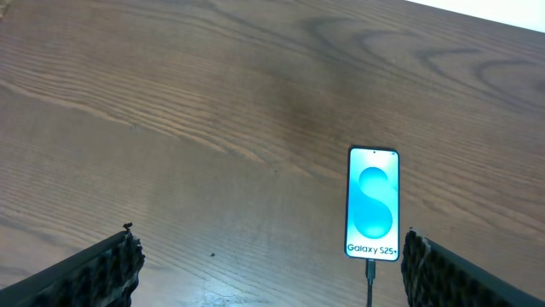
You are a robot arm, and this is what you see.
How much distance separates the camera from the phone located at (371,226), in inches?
15.4
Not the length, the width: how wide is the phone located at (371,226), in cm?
7.6
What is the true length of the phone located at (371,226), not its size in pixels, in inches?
6.2
